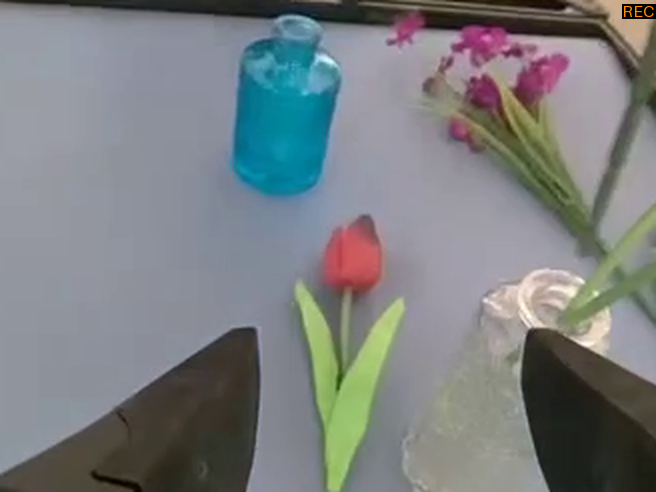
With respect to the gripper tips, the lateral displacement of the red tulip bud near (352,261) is 0.001 metres to the left.
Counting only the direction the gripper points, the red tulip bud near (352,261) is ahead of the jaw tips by 0.246 metres.
